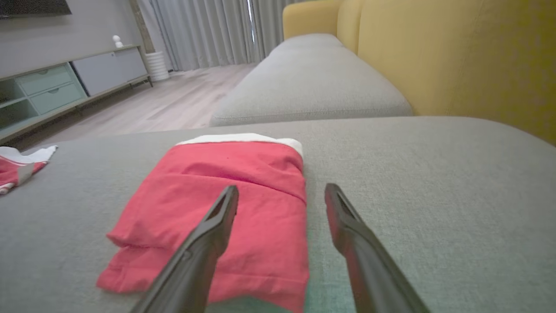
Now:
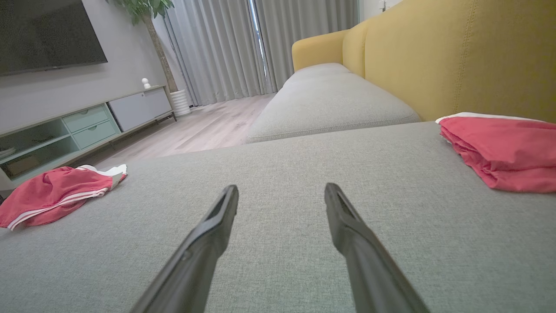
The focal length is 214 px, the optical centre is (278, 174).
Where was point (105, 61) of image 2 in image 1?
[68, 12]
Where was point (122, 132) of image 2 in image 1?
[89, 97]
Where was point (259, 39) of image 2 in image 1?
[248, 0]
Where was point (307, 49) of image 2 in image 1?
[299, 15]
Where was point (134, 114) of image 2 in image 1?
[103, 78]
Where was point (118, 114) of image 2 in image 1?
[84, 76]
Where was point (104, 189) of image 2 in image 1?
[9, 184]
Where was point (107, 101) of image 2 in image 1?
[70, 61]
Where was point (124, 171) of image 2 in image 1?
[45, 158]
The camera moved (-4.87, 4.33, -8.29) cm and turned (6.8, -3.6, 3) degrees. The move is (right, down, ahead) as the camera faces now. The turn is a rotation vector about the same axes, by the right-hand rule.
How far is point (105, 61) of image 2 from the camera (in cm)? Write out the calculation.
In image 1: (68, 12)
Lens distortion: too large to triangulate
Estimated depth ≈ 229.7 cm
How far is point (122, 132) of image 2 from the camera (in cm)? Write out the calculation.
In image 1: (89, 97)
Lens distortion: too large to triangulate
Estimated depth ≈ 219.3 cm
